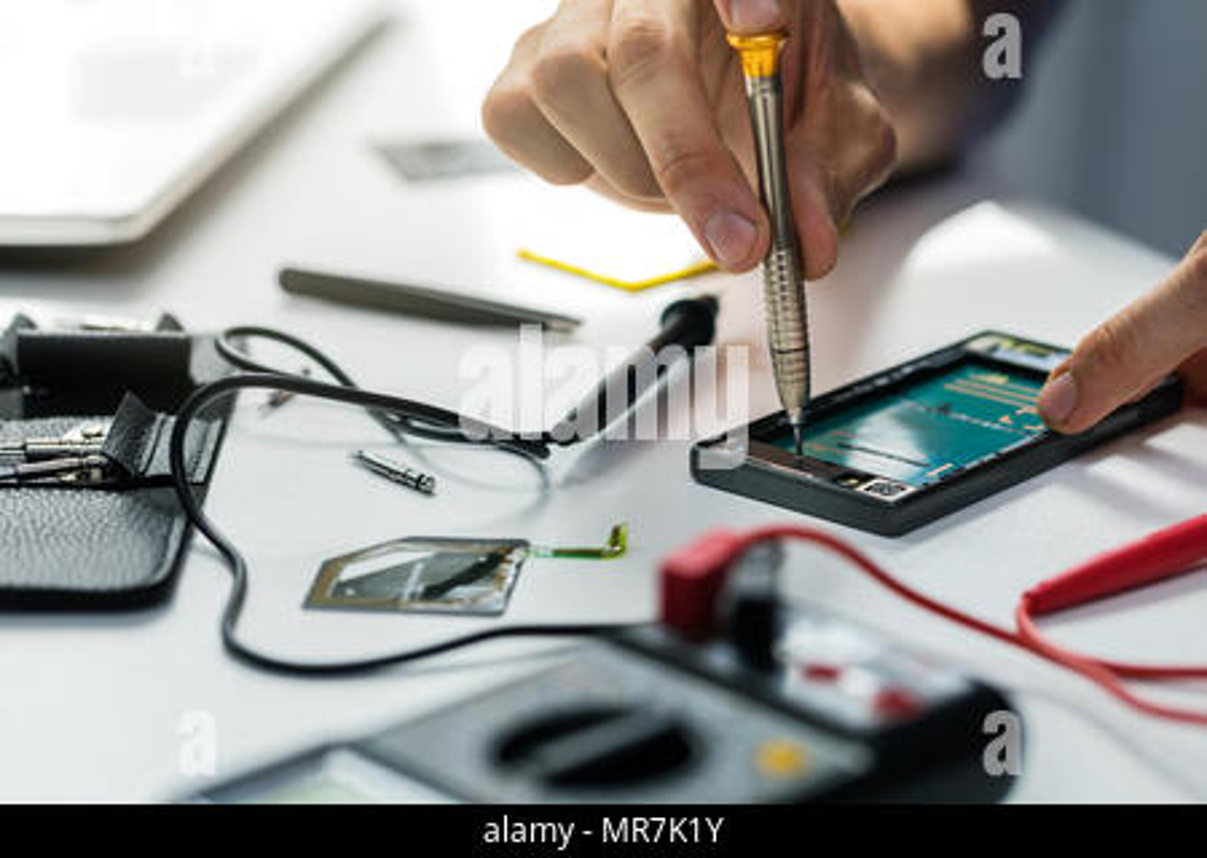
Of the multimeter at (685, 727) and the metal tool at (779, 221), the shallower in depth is the multimeter.
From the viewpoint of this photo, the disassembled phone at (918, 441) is 54.2 centimetres away.
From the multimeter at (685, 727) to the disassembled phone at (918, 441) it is 15.8 centimetres.
